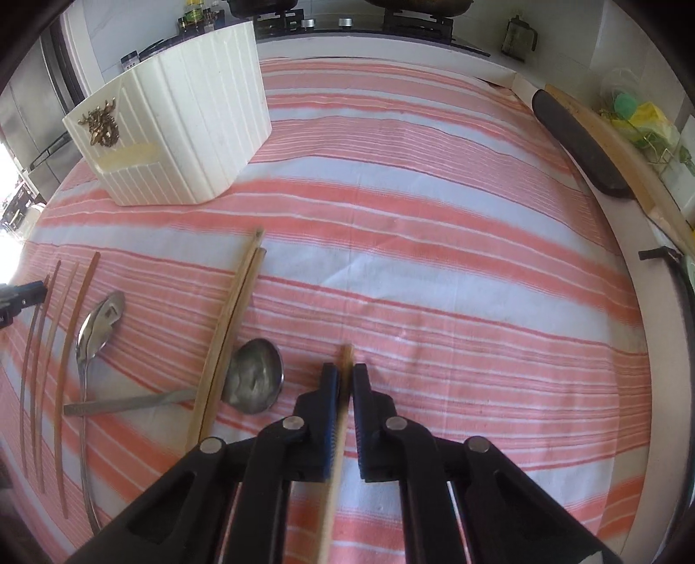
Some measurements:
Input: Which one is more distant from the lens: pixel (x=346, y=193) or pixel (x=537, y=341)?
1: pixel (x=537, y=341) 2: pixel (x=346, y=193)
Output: 2
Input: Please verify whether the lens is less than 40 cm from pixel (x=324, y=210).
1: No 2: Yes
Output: 2
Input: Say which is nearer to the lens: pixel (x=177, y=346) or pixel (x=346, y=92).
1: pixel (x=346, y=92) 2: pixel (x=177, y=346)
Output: 2
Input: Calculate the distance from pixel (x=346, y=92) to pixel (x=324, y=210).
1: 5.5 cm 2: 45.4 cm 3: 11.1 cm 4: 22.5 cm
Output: 4
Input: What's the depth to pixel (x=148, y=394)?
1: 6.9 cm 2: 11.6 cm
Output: 2
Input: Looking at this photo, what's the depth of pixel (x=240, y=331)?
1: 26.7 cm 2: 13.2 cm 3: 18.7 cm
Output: 2
